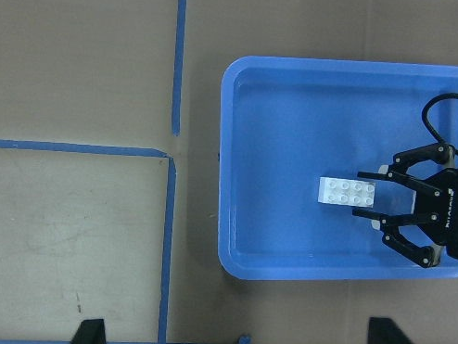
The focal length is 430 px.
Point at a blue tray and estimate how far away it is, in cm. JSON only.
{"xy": [305, 120], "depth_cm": 54.7}
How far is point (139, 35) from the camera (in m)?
0.527
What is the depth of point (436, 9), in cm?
56.3
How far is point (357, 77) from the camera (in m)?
0.536
